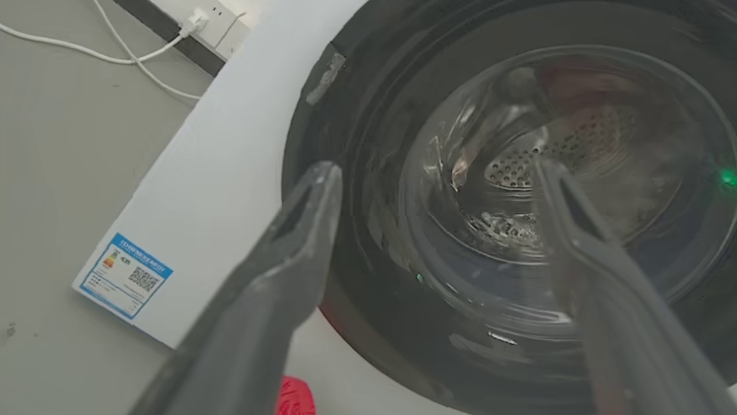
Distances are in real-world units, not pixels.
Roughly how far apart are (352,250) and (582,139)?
24.6 cm

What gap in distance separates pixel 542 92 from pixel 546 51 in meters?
0.055

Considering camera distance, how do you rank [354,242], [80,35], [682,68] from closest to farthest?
[682,68] → [354,242] → [80,35]

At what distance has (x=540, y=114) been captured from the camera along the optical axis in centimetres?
43.3

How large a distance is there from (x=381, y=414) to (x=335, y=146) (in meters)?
0.392

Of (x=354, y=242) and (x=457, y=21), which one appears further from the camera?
(x=354, y=242)

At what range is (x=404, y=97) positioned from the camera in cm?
39.3

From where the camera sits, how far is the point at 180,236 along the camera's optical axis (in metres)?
0.567

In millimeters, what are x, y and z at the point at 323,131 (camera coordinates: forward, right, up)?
(416, -37, 65)

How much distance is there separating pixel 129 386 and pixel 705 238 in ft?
2.131

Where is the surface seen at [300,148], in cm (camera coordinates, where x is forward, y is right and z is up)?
(42.9, -5.8, 5.2)

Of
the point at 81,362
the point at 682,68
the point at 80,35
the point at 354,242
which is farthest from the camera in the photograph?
the point at 80,35

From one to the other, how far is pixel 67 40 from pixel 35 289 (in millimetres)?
513

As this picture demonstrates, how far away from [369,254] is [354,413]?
11.05 inches

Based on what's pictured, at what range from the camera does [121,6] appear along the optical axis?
1.079 meters

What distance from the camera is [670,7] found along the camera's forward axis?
30.3 centimetres

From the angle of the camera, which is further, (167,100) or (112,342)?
(167,100)

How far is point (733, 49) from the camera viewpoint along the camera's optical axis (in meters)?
0.305

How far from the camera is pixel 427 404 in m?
0.622

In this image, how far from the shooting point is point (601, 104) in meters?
0.406

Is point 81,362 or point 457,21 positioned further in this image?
point 81,362

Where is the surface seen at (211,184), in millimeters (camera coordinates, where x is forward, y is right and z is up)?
(518, -155, 25)

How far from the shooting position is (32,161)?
74.0 cm
